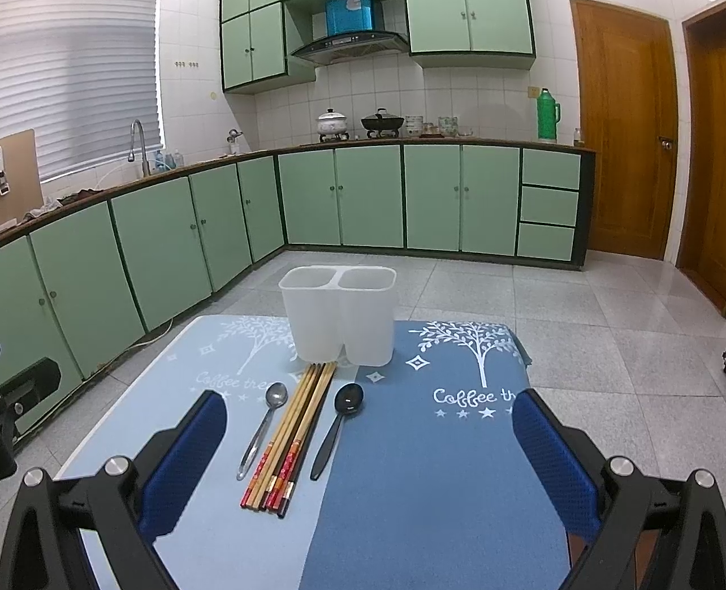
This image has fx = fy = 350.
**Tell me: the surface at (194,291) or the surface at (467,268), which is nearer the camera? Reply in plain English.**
Should be the surface at (194,291).

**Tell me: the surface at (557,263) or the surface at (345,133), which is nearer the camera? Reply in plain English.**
Should be the surface at (557,263).

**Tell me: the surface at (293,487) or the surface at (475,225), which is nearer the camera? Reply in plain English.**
Should be the surface at (293,487).

